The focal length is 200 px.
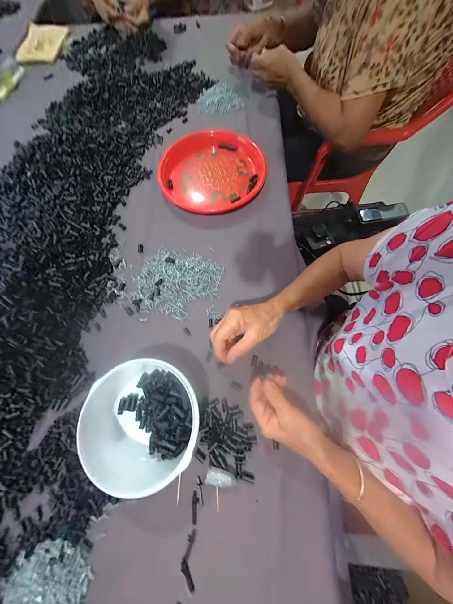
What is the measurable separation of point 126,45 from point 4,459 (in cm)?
117.6

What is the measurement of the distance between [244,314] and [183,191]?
380 millimetres

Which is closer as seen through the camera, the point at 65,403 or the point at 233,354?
the point at 233,354

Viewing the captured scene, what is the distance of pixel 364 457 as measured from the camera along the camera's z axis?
268 millimetres

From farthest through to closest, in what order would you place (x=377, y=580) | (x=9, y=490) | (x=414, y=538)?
(x=377, y=580)
(x=9, y=490)
(x=414, y=538)

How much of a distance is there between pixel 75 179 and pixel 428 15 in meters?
0.748

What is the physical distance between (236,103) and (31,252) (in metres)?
0.645

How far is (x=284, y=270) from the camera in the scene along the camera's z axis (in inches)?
16.43

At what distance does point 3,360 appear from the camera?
326 mm

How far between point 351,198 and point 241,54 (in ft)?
1.838

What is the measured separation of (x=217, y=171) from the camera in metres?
0.502

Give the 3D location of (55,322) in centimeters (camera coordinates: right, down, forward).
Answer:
(-31.5, 3.8, 37.0)

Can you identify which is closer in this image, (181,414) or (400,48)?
(181,414)

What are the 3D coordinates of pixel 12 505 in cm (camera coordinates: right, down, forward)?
(-32.5, 30.8, 30.5)

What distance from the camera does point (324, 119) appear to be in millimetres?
502

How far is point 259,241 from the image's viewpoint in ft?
1.445

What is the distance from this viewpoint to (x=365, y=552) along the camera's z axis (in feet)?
1.519

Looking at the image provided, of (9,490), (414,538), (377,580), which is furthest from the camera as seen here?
(377,580)

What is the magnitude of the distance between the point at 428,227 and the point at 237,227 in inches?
12.30

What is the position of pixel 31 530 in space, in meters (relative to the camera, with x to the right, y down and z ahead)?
(-0.284, 0.333, 0.293)

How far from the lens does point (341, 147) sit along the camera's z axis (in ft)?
1.744

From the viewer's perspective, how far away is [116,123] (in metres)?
0.568

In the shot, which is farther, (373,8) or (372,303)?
(373,8)
